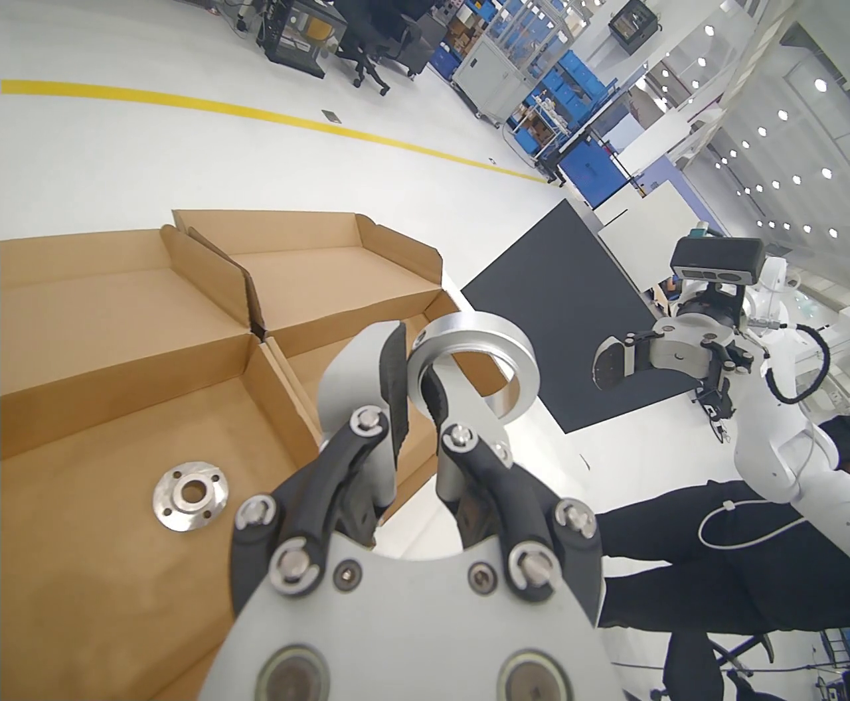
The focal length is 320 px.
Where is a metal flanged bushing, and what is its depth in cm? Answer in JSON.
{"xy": [190, 495], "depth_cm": 26.2}
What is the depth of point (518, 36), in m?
4.562
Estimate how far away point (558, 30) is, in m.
4.428
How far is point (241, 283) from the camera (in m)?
0.297
